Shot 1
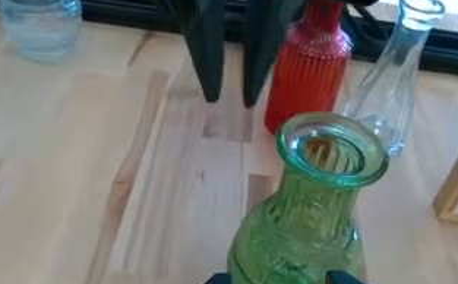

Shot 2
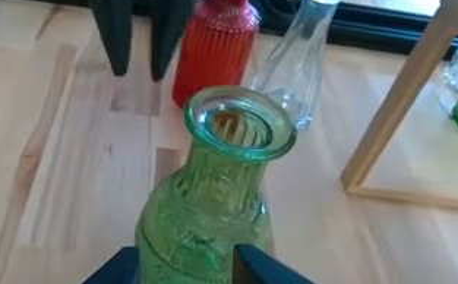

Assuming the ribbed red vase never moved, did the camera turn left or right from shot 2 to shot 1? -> left
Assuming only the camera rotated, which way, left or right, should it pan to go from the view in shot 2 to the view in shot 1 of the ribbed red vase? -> left
